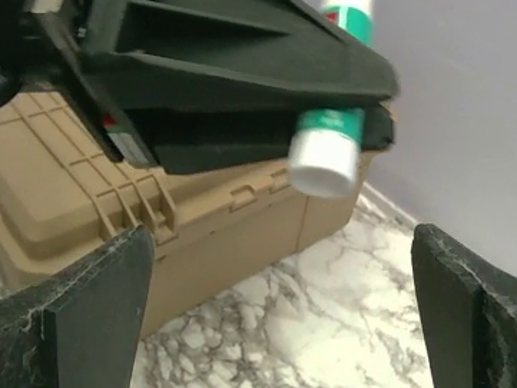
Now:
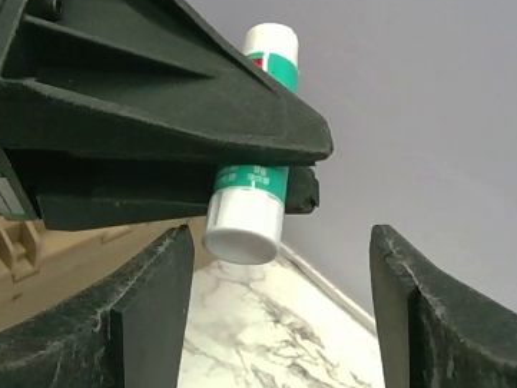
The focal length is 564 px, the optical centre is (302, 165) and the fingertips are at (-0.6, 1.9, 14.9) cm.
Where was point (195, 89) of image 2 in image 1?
[274, 46]
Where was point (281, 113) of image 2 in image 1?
[349, 61]
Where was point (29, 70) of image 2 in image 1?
[137, 44]
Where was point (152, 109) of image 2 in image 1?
[237, 67]
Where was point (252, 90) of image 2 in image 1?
[324, 43]
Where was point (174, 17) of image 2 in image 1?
out of view
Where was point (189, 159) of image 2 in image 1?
[272, 108]
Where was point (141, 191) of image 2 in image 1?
[235, 137]
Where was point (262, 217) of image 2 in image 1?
[336, 154]
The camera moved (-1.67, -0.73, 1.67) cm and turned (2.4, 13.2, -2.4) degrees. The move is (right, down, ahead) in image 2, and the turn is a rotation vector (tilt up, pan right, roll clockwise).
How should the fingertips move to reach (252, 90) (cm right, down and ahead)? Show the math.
Same point in image 1: (324, 43)
Lens distortion: small
Without the rotation = (324, 43) rotated by (-2.4, -13.2, 2.4) degrees = (198, 64)
Disparity in x = 198 - 252 = -54 px
Pixels from centre = 198 - 302 = -104 px
Depth = (focal length * move right - pixels from centre * move ahead) / disparity = (564 * (-1.67) - (-104) * 1.67) / (-54) = (-941.88 - (-173.68)) / (-54) = -768.2 / (-54) = 14.2 cm
Right of the camera = (x - centre x) * depth / focal length = (252 - 302) * 14.2 / 564 = -1.3 cm
Down from the camera = (y - centre y) * depth / focal length = (90 - 165) * 14.2 / 564 = -1.9 cm
Offset = (right, down, depth) - fingertips = (-1.3, -1.9, 14.2) - (-0.6, 1.9, 14.9) = (-0.7, -3.8, -0.7) cm
Between the fingers? no
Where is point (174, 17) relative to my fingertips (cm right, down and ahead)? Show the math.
Same point in image 1: out of view, so can't triangulate
Estimated depth ~ 15.8 cm
Right of the camera = (x - centre x) * depth / focal length = (174 - 302) * 15.8 / 564 = -3.6 cm
Down from the camera = (y - centre y) * depth / focal length = (17 - 165) * 15.8 / 564 = -4.1 cm
Offset = (right, down, depth) - fingertips = (-3.6, -4.1, 15.8) - (-0.6, 1.9, 14.9) = (-3.0, -6.0, 0.9) cm
Between the fingers? no
